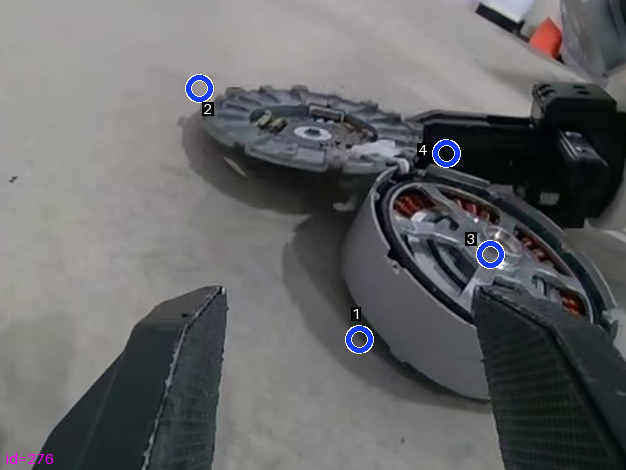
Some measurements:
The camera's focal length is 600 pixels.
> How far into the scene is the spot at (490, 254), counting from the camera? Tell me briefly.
The camera is 180 mm from the spot at (490, 254).
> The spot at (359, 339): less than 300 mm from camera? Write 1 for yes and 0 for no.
1
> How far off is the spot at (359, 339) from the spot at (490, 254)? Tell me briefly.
Around 52 mm, point to point.
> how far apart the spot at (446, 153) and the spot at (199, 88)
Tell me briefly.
I get 98 mm.
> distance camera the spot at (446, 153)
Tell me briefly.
It's 227 mm away.
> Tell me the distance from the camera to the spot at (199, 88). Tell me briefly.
Estimated at 228 mm.
